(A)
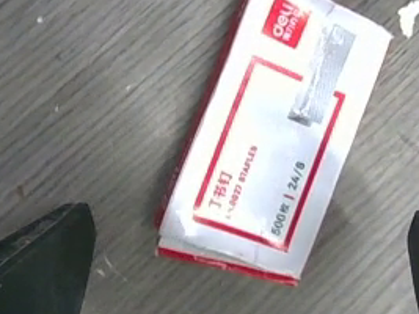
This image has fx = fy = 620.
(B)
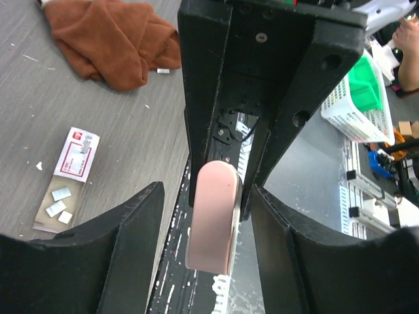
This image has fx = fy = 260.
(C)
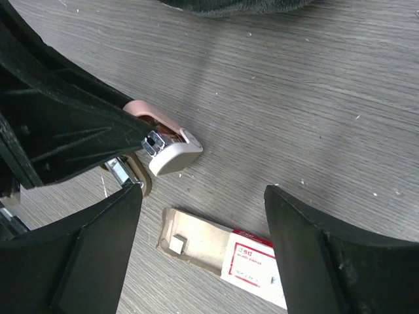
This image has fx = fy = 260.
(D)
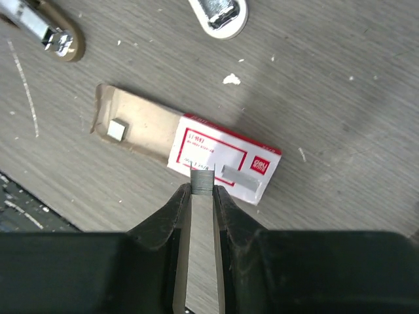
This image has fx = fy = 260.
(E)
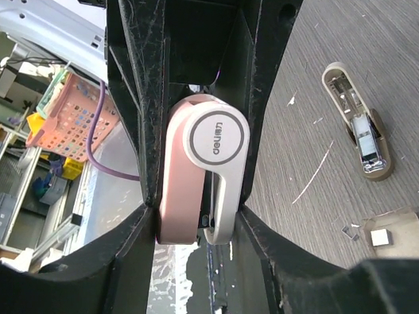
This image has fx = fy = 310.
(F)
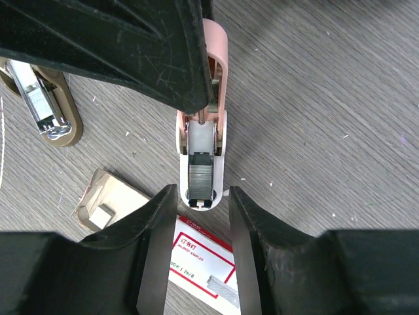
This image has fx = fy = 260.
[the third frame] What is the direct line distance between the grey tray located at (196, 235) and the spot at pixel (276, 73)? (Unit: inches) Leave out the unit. 5.8
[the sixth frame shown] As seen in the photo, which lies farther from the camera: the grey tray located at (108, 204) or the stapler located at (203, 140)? grey tray
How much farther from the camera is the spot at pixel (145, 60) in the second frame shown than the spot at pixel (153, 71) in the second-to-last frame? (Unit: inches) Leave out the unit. 11.7
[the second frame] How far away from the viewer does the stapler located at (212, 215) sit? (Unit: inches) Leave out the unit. 5.4
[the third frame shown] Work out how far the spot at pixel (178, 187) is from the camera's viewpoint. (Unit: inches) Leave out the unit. 9.1
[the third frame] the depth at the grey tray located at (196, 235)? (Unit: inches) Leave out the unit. 8.7
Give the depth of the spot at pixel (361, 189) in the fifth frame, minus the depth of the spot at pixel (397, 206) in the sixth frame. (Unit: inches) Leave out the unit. 5.0
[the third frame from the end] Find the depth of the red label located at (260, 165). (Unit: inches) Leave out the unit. 6.3
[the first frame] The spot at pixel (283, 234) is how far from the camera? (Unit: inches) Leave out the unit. 6.1
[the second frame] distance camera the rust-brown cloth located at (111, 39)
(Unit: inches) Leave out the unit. 14.6
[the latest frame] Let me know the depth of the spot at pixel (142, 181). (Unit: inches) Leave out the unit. 7.1
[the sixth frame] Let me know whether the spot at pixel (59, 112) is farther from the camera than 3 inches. yes
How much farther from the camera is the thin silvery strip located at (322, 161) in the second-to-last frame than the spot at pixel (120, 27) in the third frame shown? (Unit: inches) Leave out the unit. 2.6
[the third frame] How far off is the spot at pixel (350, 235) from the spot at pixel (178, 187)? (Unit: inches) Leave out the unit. 6.7
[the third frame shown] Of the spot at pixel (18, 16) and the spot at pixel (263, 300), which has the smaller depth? spot at pixel (18, 16)
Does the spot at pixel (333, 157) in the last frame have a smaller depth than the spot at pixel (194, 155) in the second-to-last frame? no
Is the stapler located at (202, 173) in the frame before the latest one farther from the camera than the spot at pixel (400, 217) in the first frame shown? no
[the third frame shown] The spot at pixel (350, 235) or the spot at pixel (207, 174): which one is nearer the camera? spot at pixel (350, 235)
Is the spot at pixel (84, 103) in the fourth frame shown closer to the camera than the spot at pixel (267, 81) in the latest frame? no
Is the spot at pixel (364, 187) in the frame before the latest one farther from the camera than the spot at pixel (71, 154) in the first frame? yes
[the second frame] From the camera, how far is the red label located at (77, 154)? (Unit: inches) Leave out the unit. 13.2
